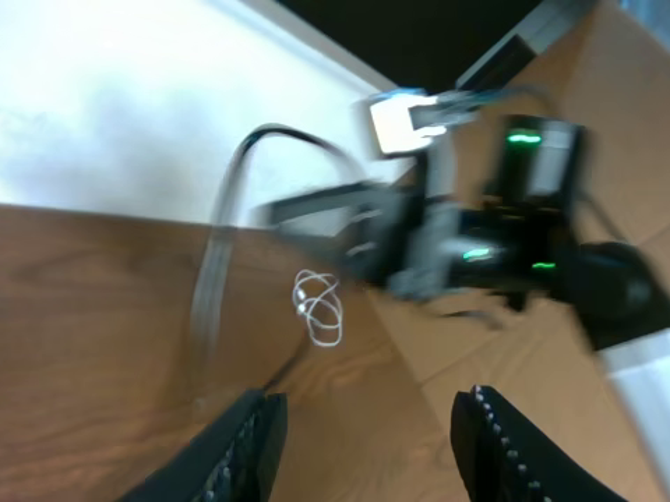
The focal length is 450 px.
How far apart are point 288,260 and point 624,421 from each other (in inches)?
27.75

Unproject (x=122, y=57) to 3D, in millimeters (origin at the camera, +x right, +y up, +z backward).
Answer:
(-226, 207, -501)

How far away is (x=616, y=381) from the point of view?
263 millimetres

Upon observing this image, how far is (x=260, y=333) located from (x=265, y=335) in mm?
12

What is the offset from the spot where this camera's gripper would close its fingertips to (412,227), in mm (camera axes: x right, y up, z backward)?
(41, 48, -181)

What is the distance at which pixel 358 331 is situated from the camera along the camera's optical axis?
3.174 ft

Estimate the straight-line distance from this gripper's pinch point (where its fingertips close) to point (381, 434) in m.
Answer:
0.786

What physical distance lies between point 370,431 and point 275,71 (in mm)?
609

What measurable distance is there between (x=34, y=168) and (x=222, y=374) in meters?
0.352

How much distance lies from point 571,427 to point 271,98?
2.589 ft

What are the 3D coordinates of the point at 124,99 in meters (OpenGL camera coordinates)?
(-0.243, 0.176, -0.545)

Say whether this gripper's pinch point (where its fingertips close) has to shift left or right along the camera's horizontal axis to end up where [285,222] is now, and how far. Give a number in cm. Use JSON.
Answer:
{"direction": "left", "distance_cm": 3.6}

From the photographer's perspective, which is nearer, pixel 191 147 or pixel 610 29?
pixel 191 147

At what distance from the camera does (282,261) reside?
93.1cm

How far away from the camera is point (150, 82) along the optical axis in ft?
1.771

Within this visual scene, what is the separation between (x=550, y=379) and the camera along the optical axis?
84.5 centimetres

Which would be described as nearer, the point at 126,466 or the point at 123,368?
the point at 126,466

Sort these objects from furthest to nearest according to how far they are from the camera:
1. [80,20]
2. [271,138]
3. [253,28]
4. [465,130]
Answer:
[465,130] > [271,138] > [253,28] > [80,20]

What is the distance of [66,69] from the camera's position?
48.3 centimetres

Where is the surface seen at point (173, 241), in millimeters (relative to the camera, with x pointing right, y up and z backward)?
(-258, 15, -755)

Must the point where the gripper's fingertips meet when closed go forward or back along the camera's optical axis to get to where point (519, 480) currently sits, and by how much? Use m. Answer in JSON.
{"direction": "back", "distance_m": 0.031}

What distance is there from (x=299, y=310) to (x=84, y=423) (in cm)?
42.8

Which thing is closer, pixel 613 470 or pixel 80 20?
pixel 80 20

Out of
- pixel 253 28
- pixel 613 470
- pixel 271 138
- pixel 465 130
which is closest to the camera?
pixel 253 28

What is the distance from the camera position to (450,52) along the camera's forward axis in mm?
847

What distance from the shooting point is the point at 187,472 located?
0.204 ft

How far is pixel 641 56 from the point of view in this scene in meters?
0.755
